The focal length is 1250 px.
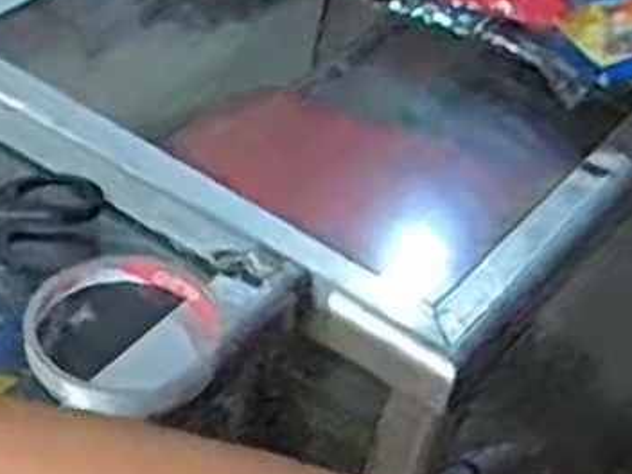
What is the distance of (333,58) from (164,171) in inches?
10.07

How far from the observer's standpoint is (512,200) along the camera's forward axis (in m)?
0.881

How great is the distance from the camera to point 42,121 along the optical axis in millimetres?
649

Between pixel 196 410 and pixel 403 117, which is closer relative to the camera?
pixel 196 410

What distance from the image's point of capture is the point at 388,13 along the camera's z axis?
78.9 cm

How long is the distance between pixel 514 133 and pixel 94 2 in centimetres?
32.4

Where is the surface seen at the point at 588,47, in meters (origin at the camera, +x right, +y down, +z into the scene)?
(0.154, -0.109, 0.742)

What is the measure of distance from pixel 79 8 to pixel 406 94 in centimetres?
26.1

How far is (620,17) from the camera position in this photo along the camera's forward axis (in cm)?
75.3

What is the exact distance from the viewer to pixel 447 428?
587mm

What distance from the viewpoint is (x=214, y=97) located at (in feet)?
3.082

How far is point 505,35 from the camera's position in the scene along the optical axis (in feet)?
2.476

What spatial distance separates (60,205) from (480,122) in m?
0.333

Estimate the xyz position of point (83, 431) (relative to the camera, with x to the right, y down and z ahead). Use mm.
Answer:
(-68, 57, 361)

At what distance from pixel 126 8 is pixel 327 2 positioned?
0.170 meters

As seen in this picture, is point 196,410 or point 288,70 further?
point 288,70

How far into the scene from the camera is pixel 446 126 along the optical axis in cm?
84.7

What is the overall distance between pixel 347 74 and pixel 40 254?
35.0 cm

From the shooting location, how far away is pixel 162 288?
546 millimetres

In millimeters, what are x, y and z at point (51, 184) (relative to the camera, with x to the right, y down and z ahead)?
(-127, -25, 590)
